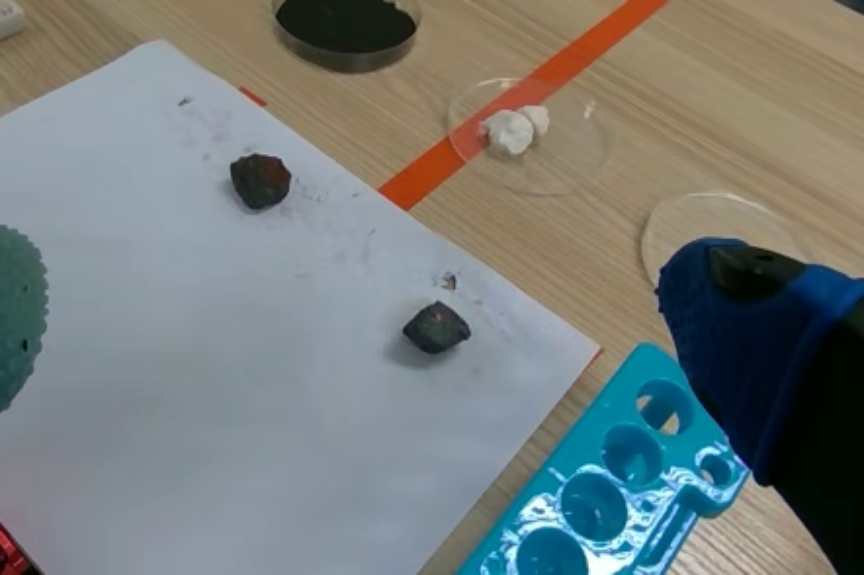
### The spot occupied by the white paper seen at <229, 460> is where the small dark brown-black lumpy rock seen at <438, 329> needs to end up; what move in the camera's left/right, up/down and forward/back directions gets it there?
Left: 8.1 cm, down: 4.7 cm, back: 2.9 cm

### From what you can see, is the small dark brown-black lumpy rock too wide to fit between fingers opened to 1 cm? Reply YES or NO.
YES

